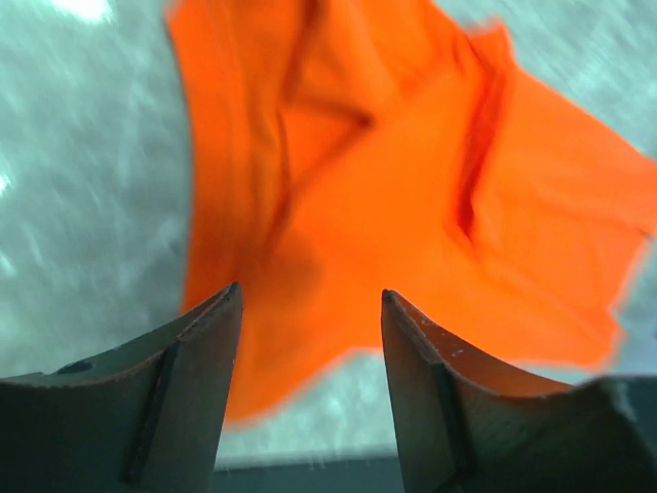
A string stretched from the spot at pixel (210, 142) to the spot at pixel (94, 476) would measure 0.159m.
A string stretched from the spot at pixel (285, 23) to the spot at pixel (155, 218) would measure 0.112m.
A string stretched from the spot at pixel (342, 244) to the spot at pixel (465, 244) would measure 0.122m.
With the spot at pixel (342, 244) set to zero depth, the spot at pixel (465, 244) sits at 0.074m.
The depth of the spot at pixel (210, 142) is 0.194m.
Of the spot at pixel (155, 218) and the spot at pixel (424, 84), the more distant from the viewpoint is the spot at pixel (424, 84).
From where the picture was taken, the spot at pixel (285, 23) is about 0.187m away.
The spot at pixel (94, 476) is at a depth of 0.062m.
